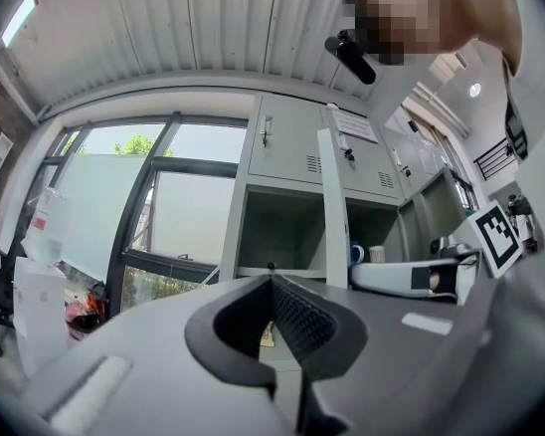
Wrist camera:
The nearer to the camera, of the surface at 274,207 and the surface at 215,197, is the surface at 274,207.
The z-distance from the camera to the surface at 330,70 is 1073 mm.
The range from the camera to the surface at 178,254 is 1089 mm.
